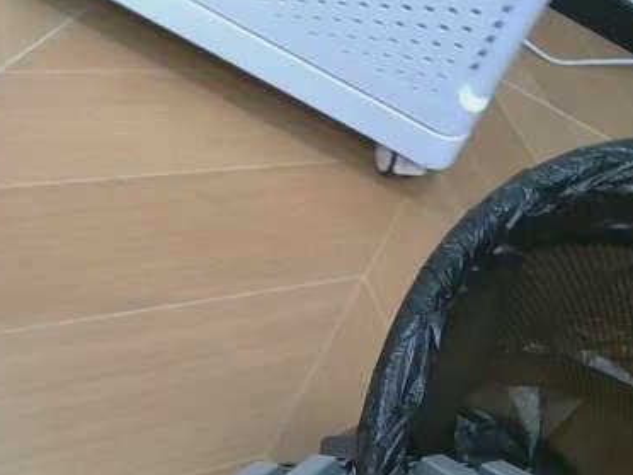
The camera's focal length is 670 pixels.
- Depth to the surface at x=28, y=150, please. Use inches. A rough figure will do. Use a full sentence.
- The surface at x=28, y=150 lies at roughly 24 inches from the camera.
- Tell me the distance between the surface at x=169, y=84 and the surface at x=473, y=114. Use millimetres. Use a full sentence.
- The distance separating the surface at x=169, y=84 and the surface at x=473, y=114 is roughly 308 millimetres.
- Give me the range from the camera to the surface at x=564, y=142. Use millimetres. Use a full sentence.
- From the viewpoint of this photo, the surface at x=564, y=142 is 823 millimetres away.
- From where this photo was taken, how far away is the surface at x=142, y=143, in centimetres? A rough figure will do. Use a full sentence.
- Seen from the camera, the surface at x=142, y=143 lies at a depth of 64 centimetres.
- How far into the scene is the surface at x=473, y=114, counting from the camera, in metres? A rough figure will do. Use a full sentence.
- Seen from the camera, the surface at x=473, y=114 lies at a depth of 0.58 metres.
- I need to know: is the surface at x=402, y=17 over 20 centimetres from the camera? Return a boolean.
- true
